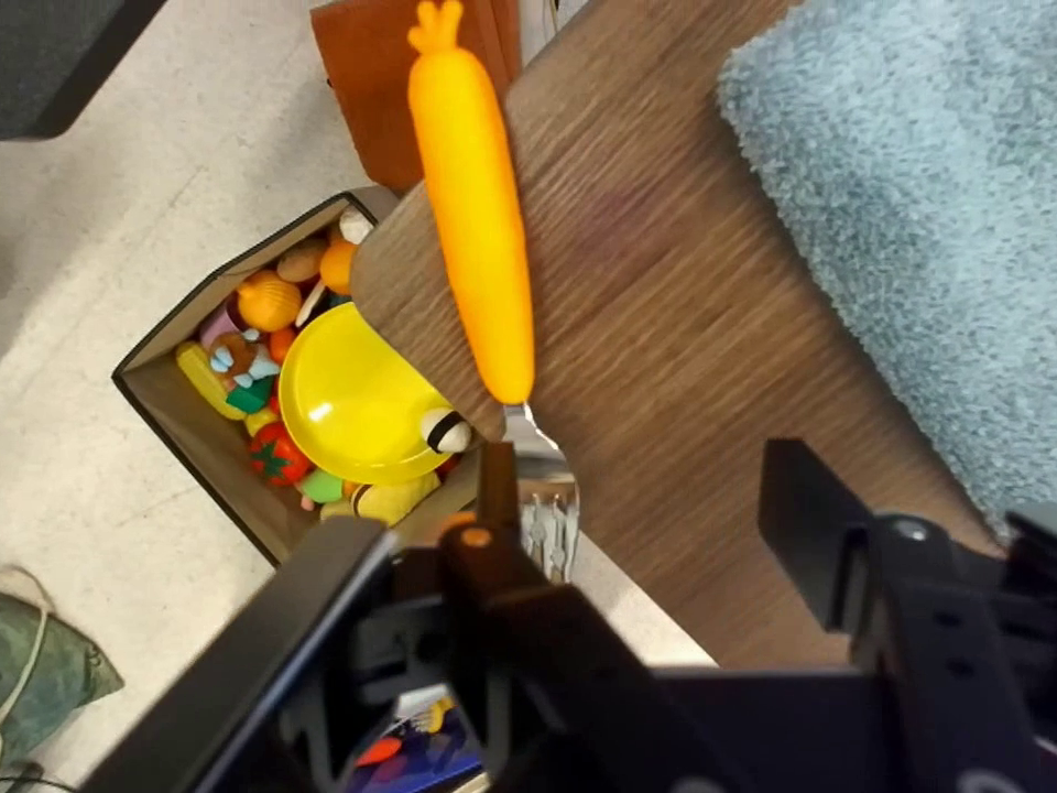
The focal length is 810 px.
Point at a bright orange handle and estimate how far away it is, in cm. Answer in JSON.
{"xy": [470, 180], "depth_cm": 19.6}
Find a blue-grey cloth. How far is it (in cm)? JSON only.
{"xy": [979, 136], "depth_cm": 16.9}
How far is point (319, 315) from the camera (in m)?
0.787
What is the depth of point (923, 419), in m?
0.201
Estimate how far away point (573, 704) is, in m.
0.083
